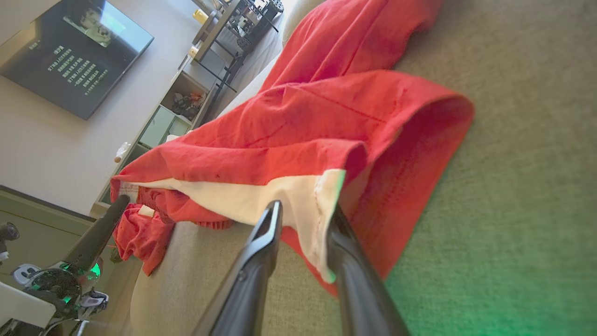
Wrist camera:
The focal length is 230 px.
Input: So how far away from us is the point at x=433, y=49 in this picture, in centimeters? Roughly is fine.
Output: 13 cm
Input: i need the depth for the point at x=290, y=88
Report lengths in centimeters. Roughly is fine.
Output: 12 cm
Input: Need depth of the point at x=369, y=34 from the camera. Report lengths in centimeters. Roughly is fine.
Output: 12 cm
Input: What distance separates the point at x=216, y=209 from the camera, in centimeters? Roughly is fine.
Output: 15 cm
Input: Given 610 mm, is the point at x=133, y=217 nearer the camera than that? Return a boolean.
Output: true
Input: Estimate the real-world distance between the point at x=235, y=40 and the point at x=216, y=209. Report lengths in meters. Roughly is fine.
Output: 3.15 m
